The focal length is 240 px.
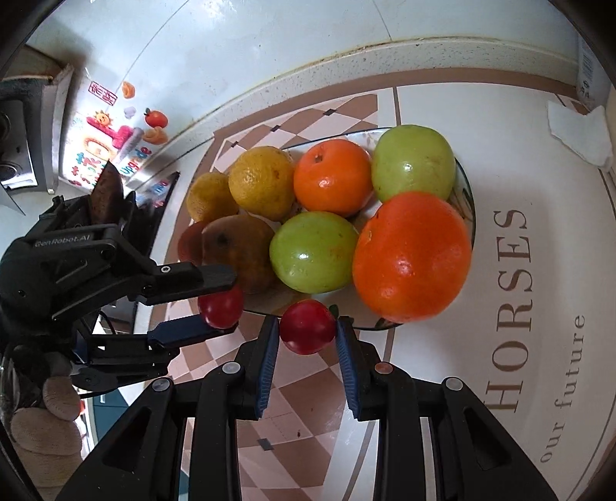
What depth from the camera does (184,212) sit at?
0.343m

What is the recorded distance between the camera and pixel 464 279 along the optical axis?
0.087m

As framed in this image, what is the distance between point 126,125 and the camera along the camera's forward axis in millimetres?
354

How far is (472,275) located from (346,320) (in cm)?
9.4

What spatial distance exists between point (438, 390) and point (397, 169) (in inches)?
4.35

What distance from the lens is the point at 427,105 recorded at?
182 mm

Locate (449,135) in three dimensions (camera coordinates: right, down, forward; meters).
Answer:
(0.129, -0.114, 0.163)

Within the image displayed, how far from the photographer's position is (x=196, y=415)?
0.053 m

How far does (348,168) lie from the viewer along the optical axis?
14.3 cm

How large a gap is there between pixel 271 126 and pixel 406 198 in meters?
0.275

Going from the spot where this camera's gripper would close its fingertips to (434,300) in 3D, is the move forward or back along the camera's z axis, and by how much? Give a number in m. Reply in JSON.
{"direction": "back", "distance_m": 0.041}

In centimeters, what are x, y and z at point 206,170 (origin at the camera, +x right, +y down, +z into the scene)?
(-16.5, -15.1, 34.9)

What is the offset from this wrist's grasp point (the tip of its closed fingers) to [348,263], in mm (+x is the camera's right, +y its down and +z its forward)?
(22, -36, 3)

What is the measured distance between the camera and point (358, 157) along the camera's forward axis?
144 millimetres

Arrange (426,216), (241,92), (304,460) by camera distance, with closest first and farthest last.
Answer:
(426,216) → (304,460) → (241,92)

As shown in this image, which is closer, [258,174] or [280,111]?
[258,174]

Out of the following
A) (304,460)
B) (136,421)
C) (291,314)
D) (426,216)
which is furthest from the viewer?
(304,460)

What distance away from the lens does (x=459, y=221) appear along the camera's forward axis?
86 millimetres

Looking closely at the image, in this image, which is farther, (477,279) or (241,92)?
(241,92)

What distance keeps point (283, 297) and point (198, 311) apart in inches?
5.35

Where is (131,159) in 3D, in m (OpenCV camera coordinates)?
(-0.492, -0.291, 0.489)

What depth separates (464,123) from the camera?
0.157 metres

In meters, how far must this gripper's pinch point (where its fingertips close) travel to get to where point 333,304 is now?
0.033

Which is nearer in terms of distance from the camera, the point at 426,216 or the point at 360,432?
the point at 426,216

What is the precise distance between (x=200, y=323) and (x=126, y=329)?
1.238ft

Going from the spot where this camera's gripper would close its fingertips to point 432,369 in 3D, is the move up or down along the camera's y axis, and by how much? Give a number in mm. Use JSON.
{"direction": "down", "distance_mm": 32}

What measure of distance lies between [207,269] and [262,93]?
1.003 feet
